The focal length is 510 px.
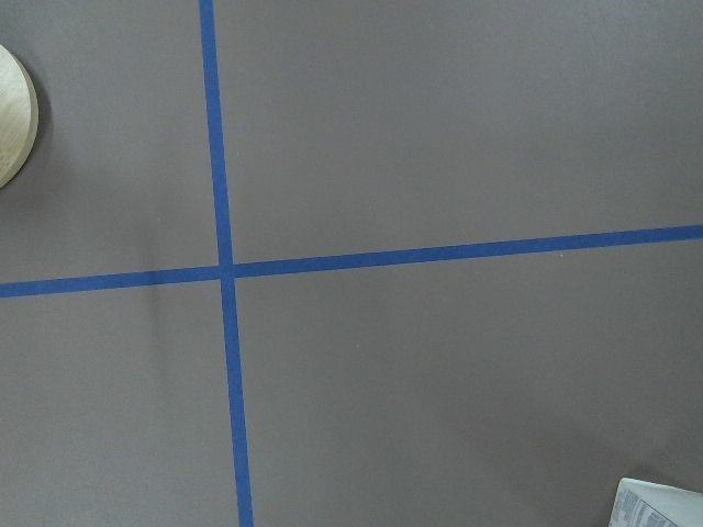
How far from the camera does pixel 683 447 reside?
1.223 ft

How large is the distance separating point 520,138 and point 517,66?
0.178ft

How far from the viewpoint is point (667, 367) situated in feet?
1.227

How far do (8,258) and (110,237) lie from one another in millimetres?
75

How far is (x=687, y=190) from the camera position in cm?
37.8

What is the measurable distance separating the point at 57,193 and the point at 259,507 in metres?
0.269

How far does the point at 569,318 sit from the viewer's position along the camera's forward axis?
37.4cm

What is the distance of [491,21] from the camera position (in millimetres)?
379

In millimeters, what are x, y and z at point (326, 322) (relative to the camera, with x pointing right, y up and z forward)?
(-18, -40, 370)

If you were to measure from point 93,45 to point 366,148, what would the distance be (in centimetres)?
21.3

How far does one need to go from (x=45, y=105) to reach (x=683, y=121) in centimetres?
47.1

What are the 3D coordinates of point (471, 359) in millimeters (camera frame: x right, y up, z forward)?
(87, -68, 371)

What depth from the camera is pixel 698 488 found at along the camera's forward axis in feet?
1.222

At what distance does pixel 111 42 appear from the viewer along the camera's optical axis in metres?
0.373

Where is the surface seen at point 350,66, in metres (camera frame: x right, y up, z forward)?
(-0.001, 0.147, 0.376)

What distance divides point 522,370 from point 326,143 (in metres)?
0.219

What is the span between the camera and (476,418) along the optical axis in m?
0.370

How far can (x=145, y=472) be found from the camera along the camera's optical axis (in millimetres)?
365
